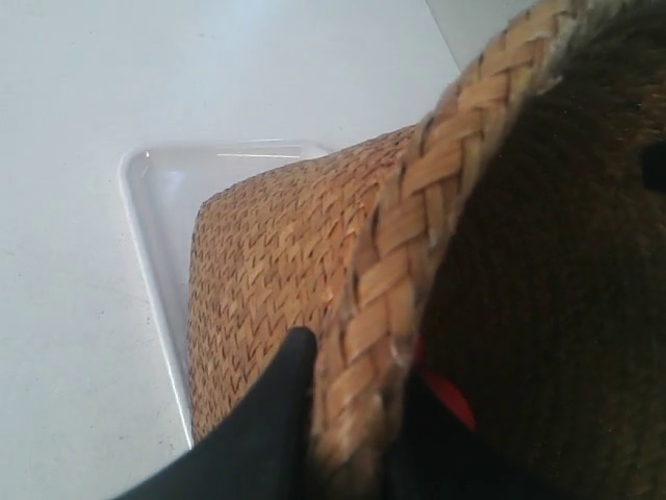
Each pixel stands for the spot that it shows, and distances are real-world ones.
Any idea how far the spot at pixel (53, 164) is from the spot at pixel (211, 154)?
118 mm
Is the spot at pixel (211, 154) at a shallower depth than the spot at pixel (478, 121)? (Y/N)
N
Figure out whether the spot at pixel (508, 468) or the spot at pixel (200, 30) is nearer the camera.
The spot at pixel (508, 468)
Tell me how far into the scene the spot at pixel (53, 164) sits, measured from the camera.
357 mm
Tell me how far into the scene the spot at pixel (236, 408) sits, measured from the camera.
82 mm
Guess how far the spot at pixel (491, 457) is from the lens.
69 mm
